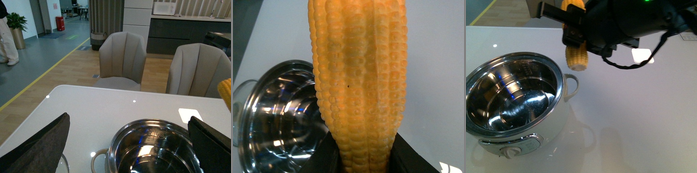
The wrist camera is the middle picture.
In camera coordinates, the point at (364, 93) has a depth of 6.2 centimeters.
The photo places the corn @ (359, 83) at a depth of 6.2 centimeters.
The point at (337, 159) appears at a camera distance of 6.3 centimeters.
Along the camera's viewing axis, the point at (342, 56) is 6.2 centimeters out.
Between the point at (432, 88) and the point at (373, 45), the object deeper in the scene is the point at (432, 88).
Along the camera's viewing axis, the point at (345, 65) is 6.2 centimeters out.
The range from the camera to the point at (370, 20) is 6.0 centimeters.
